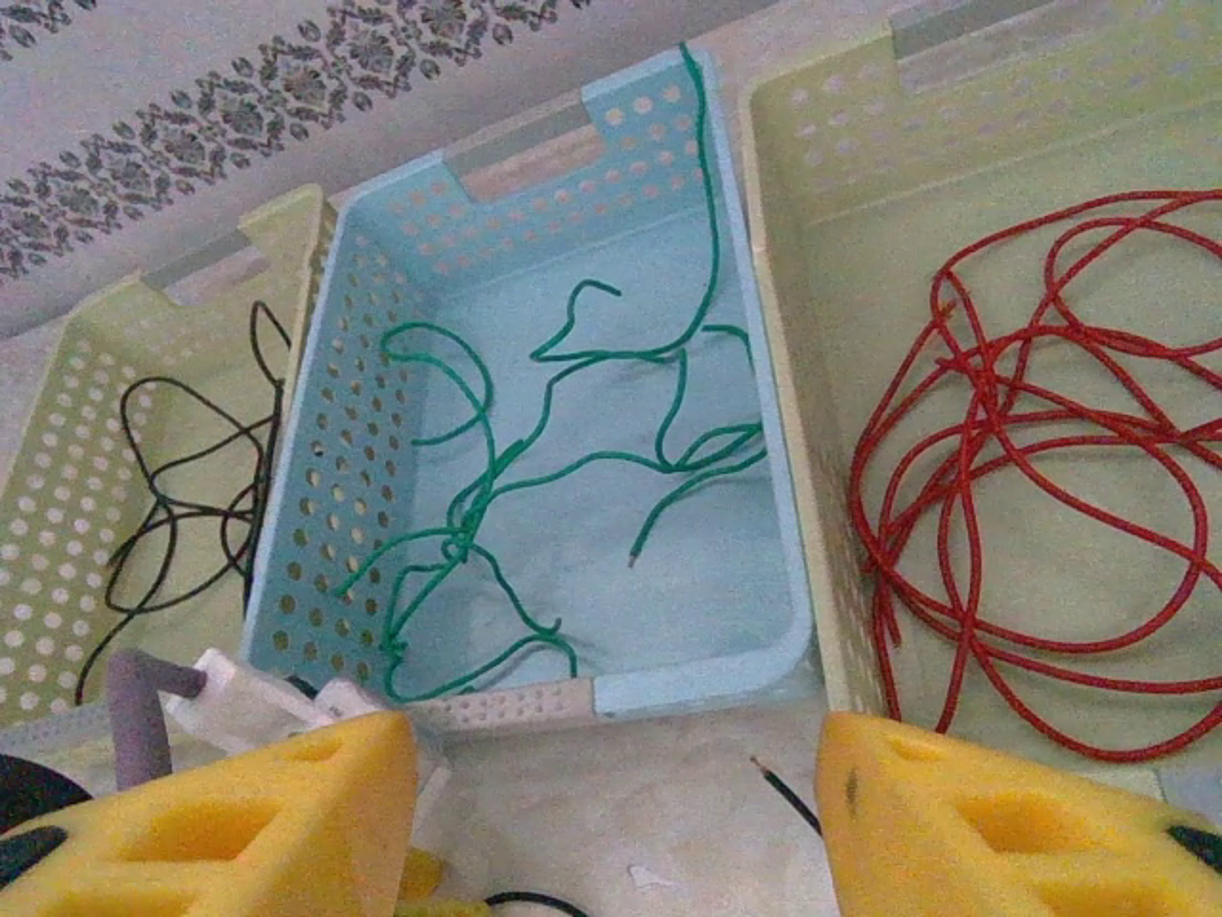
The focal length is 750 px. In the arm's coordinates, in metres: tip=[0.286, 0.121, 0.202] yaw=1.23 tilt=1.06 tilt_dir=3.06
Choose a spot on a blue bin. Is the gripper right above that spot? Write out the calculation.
Blue bin: at (316, 478)
Where the gripper would land: (857, 859)
Offset right in the picture ≈ -0.197 m
Offset up in the picture ≈ 0.153 m
Picture right, in the arm's axes = (cos(yaw), sin(yaw)) = (cos(1.23), sin(1.23)) = (0.334, 0.942)
Picture up, in the arm's axes = (-sin(yaw), cos(yaw)) = (-0.942, 0.334)
Move = offset right × picture right + offset up × picture up = -0.197 × (0.334, 0.942) + 0.153 × (-0.942, 0.334) = (-0.210, -0.134) m
New position = tip + move = (0.286, 0.121) + (-0.210, -0.134) = (0.076, -0.013) m
Distance to move = √((-0.210)² + (-0.134)²) = 0.249 m
Lined up (within 0.02 m)? 0.249 ≥ 0.02, so no
